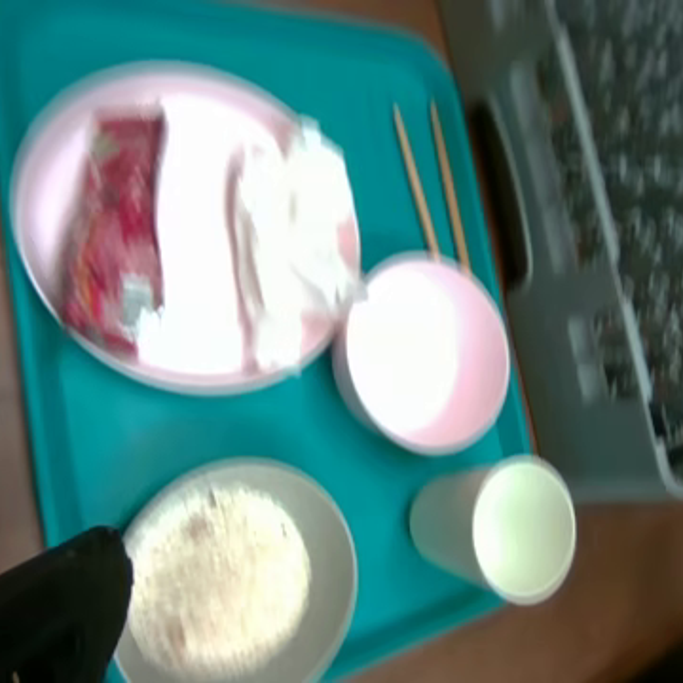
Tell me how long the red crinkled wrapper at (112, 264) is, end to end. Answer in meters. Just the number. 0.126
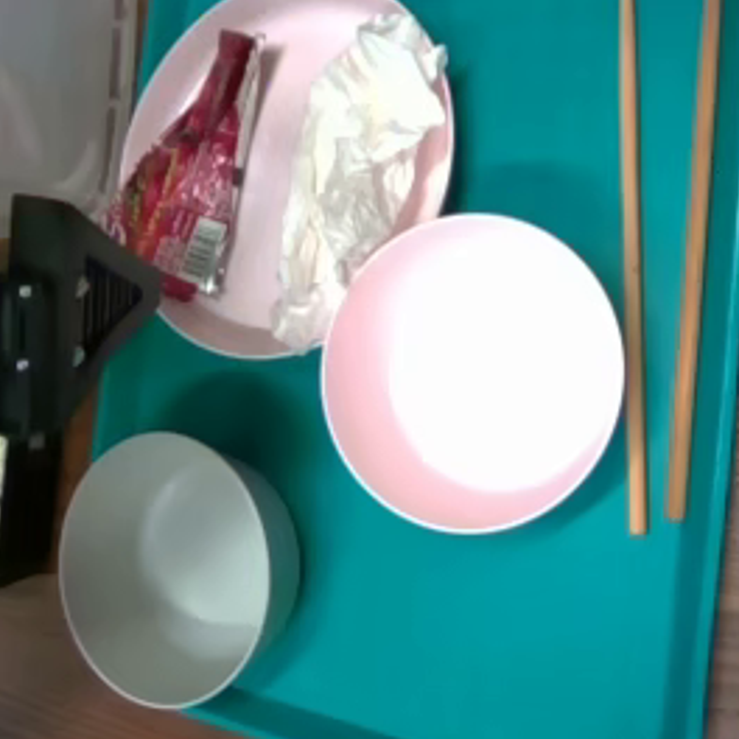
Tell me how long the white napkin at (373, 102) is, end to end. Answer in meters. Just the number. 0.148
